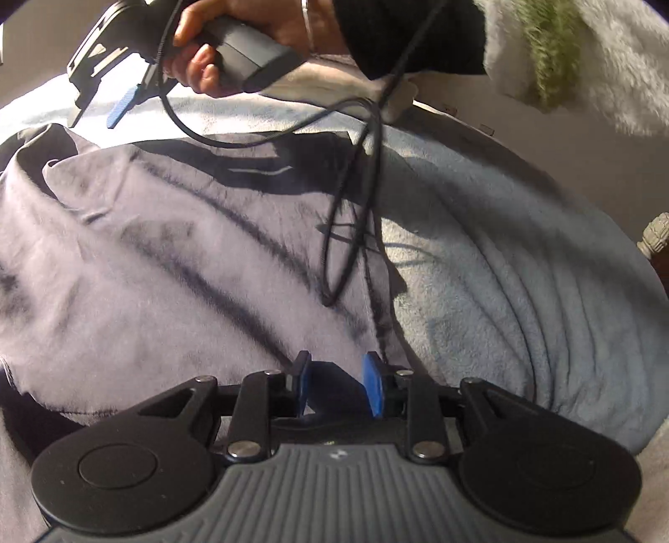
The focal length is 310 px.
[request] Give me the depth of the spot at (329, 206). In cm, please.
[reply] ~24.2 cm
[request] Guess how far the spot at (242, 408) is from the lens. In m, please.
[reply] ~0.077 m
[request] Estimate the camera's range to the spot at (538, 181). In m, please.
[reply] ~0.431 m
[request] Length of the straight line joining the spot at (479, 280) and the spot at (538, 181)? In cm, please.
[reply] ~34.3 cm
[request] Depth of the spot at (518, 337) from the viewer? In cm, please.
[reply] ~22.0 cm
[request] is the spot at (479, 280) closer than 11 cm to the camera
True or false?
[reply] false
